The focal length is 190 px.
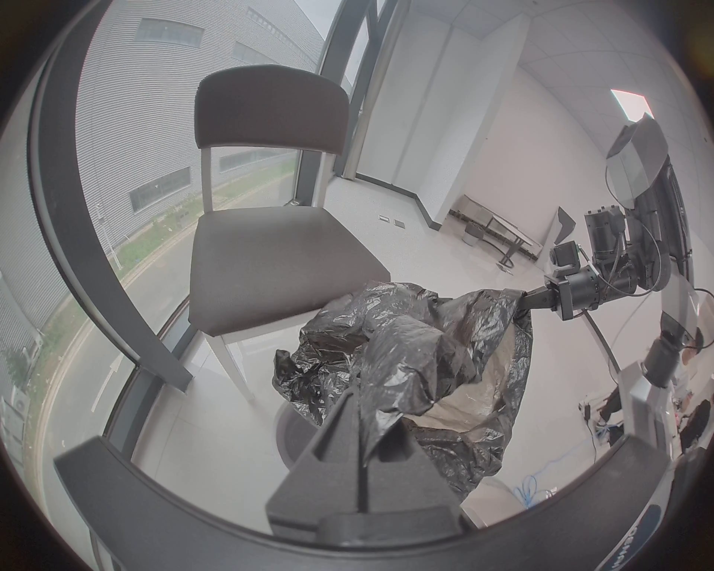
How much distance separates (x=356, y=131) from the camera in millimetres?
2250

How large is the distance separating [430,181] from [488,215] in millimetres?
1220

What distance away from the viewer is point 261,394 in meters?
0.529

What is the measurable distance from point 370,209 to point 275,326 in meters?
1.935

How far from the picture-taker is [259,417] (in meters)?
0.478

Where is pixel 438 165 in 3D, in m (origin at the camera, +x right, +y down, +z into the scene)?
(1.154, -1.711, 2.319)

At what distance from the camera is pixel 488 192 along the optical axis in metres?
2.587

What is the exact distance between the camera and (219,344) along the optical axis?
27.5cm

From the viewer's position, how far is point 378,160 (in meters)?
2.722

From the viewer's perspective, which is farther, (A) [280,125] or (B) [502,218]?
(B) [502,218]

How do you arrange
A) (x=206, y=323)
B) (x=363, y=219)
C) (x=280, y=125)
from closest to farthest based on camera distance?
(x=206, y=323)
(x=280, y=125)
(x=363, y=219)

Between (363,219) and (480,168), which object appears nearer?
(363,219)

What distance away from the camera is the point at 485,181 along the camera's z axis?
8.207 ft

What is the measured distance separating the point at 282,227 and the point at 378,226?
139.8 centimetres

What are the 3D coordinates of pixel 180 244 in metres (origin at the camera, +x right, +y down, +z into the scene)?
(-0.597, -0.143, 0.505)

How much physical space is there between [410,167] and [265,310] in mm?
3332

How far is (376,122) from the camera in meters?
2.333

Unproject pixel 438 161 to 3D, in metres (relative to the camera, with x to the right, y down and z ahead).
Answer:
(1.165, -1.788, 2.334)

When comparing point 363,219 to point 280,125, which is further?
point 363,219

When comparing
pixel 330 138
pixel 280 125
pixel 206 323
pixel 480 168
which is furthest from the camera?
pixel 480 168

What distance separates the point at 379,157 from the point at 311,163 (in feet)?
6.269

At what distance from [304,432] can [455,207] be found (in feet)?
11.467

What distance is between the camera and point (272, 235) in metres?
0.391
